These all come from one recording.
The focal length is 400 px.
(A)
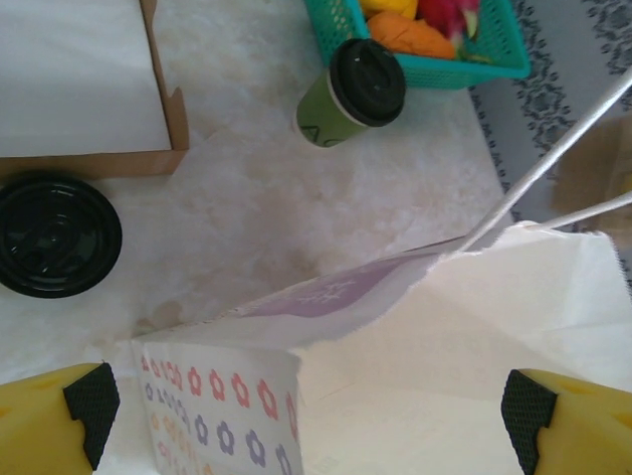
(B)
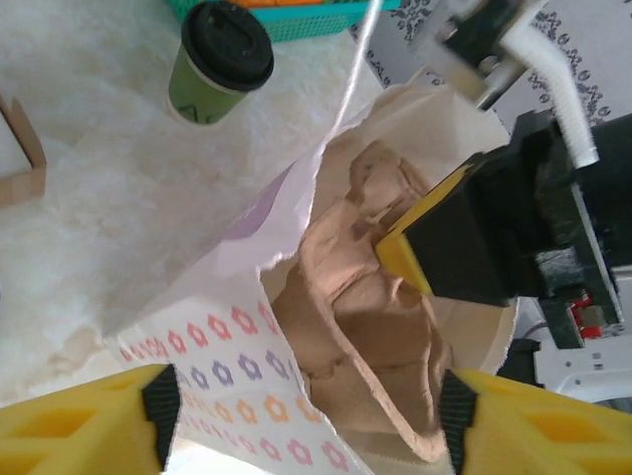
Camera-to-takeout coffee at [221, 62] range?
34.0 centimeters
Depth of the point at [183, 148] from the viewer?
42.6 centimeters
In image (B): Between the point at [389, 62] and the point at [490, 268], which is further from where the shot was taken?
the point at [389, 62]
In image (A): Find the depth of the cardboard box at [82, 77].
33.5 centimeters
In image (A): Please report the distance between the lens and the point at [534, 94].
68.9 centimeters
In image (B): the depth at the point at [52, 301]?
31.4 centimeters
